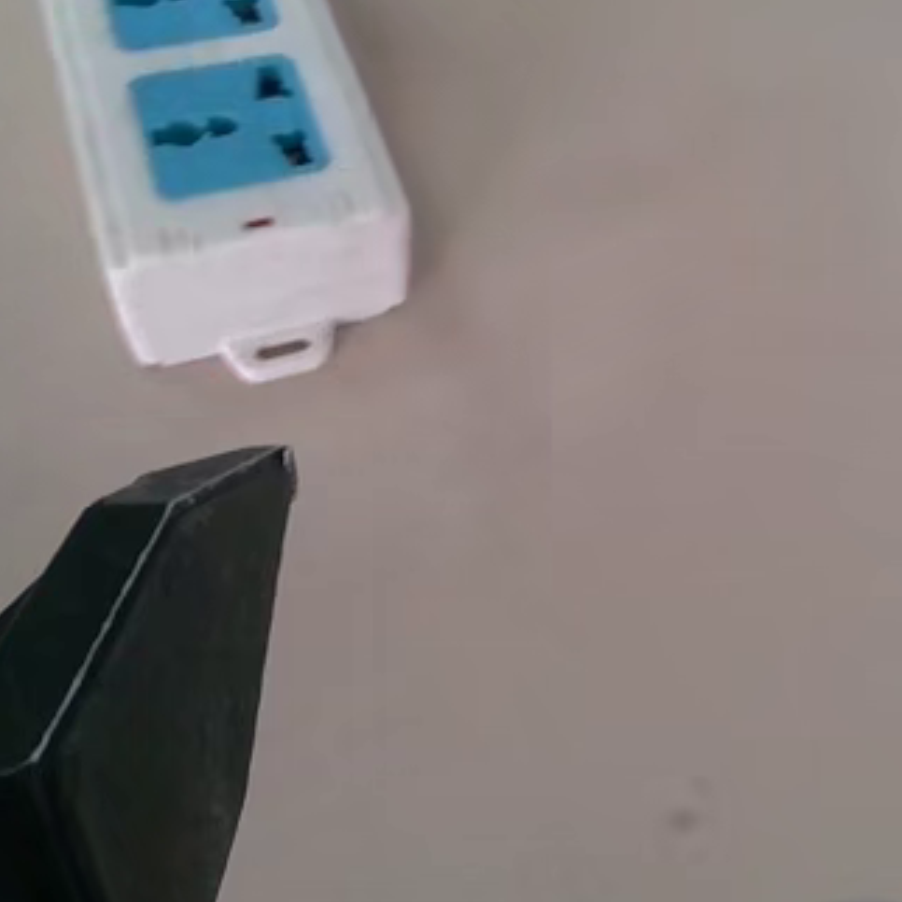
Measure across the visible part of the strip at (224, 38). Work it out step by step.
True size: about 5.8 cm
Edge pixels: (60, 83), (328, 11)
Size in pixels = sqrt((328 - 60)^2 + (83 - 11)^2) = 278 px
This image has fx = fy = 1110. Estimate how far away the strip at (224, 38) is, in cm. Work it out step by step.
Depth = focal length * true size / size in pixels = 1110 * 5.8 / 278 = 23.2 cm
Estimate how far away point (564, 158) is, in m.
0.284
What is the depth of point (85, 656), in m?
0.064
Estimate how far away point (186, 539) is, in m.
0.077
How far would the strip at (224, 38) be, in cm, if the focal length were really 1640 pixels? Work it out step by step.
Depth = focal length * true size / size in pixels = 1640 * 5.8 / 278 = 34.2 cm
